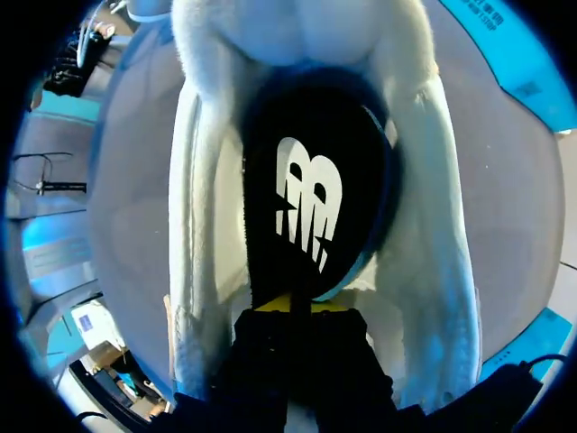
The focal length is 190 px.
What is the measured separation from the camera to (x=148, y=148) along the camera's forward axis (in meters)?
0.135

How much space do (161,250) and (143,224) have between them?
0.036 meters

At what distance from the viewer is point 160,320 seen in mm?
156

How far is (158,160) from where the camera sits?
5.29 inches

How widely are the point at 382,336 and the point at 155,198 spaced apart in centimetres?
23.8

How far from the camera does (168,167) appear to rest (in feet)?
0.439

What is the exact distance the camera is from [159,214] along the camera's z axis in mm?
140

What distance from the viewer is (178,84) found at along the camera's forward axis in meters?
0.125

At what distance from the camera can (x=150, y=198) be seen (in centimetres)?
13.9

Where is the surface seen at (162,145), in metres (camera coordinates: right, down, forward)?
(-0.130, -0.071, 0.133)

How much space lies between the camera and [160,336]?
0.161 meters

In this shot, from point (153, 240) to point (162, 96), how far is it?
0.498 ft

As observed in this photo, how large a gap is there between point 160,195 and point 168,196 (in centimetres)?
1.2

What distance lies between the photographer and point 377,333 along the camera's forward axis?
0.131m

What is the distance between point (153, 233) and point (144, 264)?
0.144 ft

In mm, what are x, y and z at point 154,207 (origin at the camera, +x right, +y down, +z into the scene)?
(-138, -13, 140)

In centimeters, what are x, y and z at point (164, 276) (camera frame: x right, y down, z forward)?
(-13.5, 5.4, 14.6)
